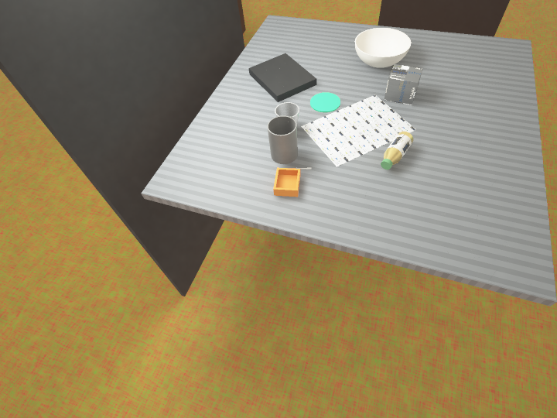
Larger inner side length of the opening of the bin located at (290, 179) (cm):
6.7
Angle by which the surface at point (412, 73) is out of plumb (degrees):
90
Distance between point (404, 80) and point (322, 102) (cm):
26.9
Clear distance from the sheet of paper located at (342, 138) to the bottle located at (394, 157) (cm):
1.5
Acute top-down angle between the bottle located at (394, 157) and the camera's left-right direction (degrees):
54
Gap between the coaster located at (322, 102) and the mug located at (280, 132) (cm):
15.5
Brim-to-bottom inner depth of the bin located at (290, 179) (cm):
2.3
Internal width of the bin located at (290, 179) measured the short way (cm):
5.5
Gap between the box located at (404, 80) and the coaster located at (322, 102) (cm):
14.7
